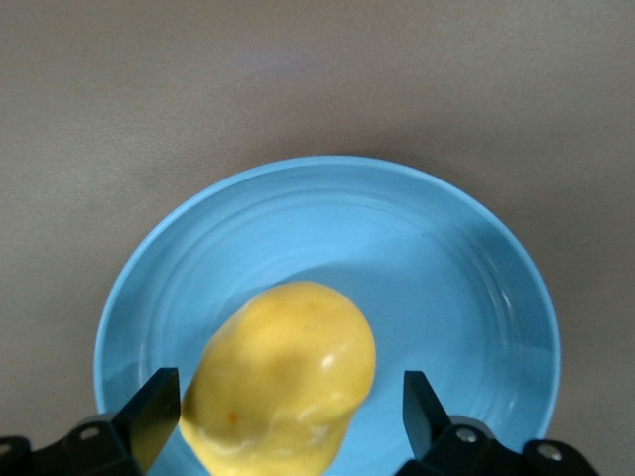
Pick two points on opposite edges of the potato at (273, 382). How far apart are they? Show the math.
Physical size: about 6.3 cm
Endpoints: (206, 348), (350, 422)
Size in the image = sqrt((350 - 206)^2 + (422 - 348)^2) = 162 px
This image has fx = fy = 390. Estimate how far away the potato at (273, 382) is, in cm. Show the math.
Distance = focal length * physical size / size in the image = 390 * 6.3 / 162 = 15.2 cm
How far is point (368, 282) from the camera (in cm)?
17.9
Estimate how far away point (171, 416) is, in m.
0.142
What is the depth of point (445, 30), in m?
0.163
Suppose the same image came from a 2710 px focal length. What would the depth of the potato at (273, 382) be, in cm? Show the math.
Distance = focal length * physical size / size in the image = 2710 * 6.3 / 162 = 105.4 cm
